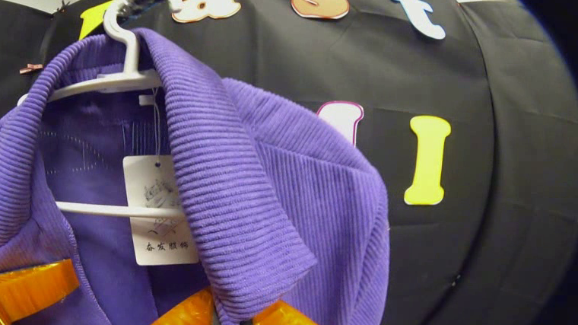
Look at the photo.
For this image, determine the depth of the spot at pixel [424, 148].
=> It's about 63.6 cm away.
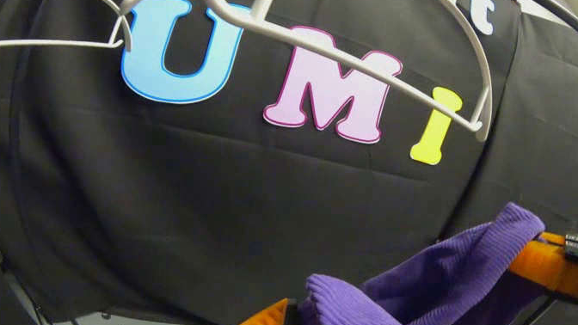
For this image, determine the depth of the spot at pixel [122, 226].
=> It's about 63.6 cm away.
